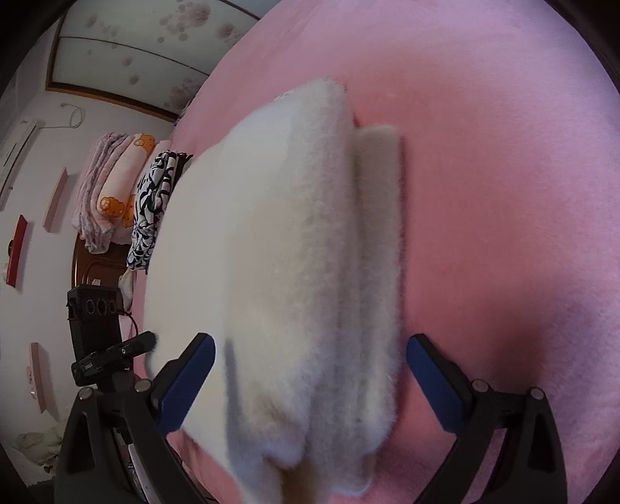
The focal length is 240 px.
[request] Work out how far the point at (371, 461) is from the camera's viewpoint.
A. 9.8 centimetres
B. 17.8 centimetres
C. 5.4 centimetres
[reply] A
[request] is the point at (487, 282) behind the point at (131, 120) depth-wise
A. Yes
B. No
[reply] B
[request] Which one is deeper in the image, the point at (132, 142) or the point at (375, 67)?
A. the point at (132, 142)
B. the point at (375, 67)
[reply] A
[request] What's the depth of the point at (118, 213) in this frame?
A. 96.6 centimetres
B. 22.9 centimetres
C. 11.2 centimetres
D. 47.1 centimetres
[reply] A
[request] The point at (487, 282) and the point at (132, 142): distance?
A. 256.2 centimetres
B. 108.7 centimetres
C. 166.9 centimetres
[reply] C
